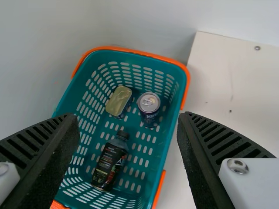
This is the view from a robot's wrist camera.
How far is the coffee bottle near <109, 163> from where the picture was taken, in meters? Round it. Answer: Roughly 0.45m
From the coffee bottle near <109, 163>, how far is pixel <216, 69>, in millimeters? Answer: Roughly 377mm
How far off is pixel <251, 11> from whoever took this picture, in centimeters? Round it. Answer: Roughly 40cm
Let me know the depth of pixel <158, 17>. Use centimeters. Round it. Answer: Roughly 50cm
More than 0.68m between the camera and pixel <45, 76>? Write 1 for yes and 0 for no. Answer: 0
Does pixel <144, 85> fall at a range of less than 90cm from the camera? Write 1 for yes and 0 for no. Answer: 1
